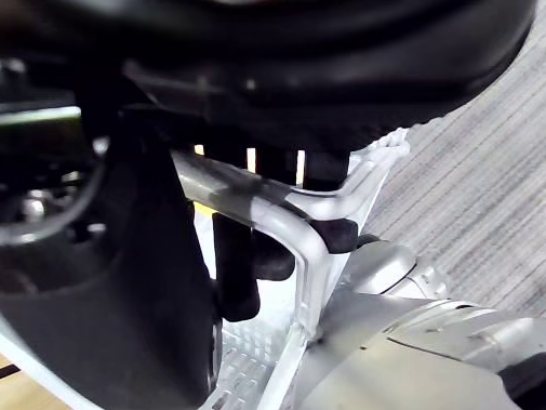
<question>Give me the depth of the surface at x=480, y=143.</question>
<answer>62 centimeters or so.</answer>
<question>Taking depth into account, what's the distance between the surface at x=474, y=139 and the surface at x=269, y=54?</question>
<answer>About 71 centimeters, straight-line.</answer>
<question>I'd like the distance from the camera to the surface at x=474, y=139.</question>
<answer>62 centimeters.</answer>
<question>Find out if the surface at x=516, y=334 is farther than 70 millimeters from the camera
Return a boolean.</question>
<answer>true</answer>
